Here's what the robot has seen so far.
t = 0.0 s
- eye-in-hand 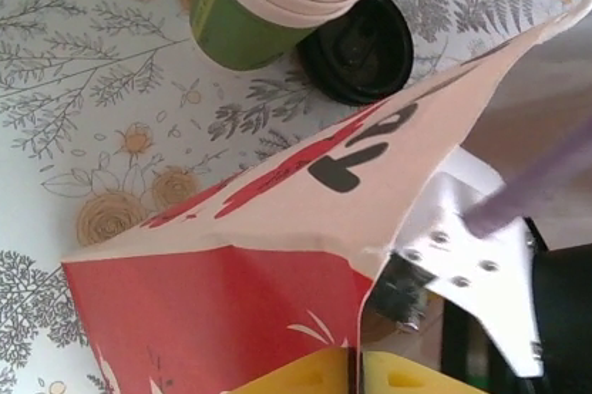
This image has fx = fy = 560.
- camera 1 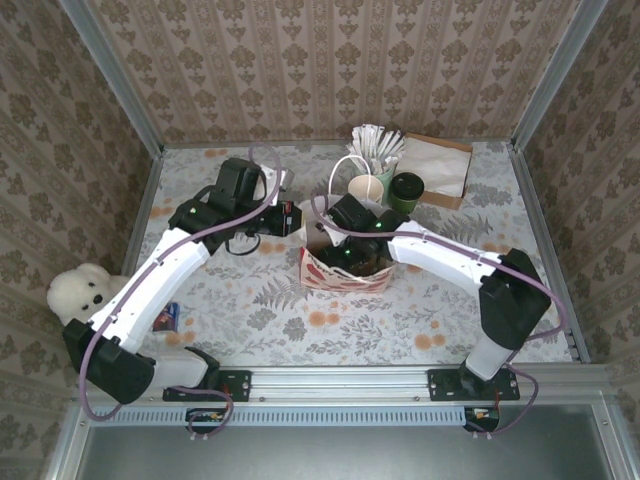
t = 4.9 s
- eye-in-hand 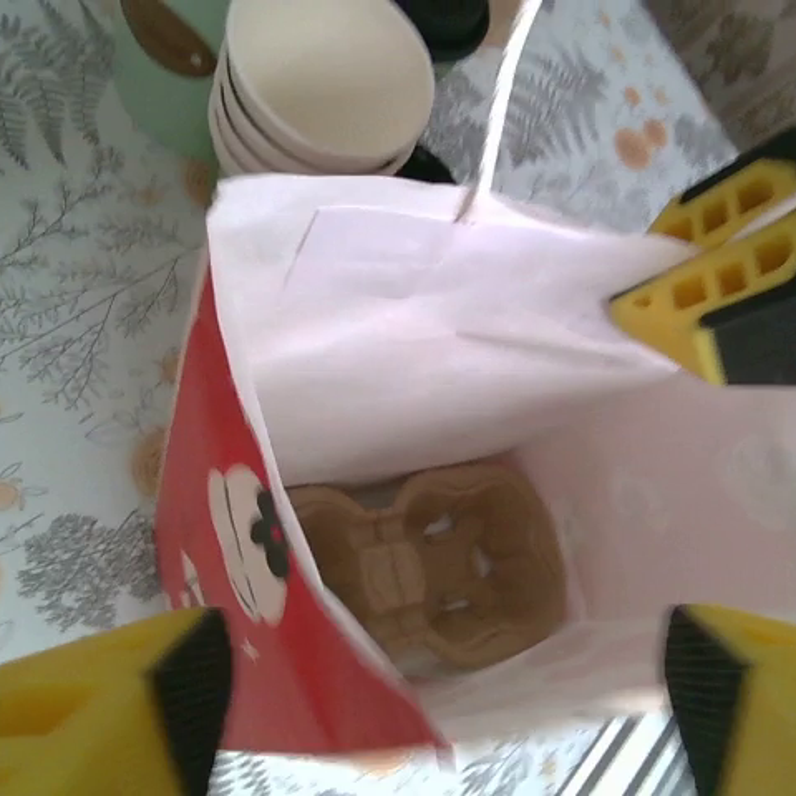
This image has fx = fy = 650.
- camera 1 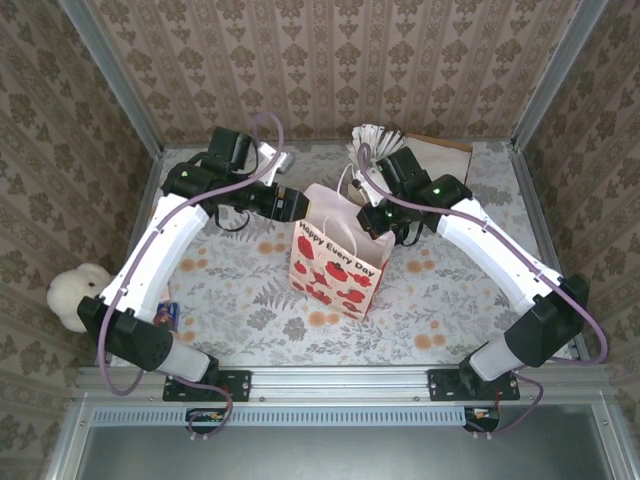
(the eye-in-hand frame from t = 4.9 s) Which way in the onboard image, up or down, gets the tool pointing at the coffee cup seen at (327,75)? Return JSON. {"answer": "up"}
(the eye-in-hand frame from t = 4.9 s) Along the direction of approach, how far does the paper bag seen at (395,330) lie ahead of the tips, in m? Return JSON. {"answer_m": 0.128}
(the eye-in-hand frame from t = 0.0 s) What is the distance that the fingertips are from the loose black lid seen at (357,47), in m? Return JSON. {"answer_m": 0.349}
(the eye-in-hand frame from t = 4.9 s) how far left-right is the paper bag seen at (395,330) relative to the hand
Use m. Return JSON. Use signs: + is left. {"left_m": 0.015}
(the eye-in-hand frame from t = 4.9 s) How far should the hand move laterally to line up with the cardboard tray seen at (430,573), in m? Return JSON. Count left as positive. {"left_m": 0.005}
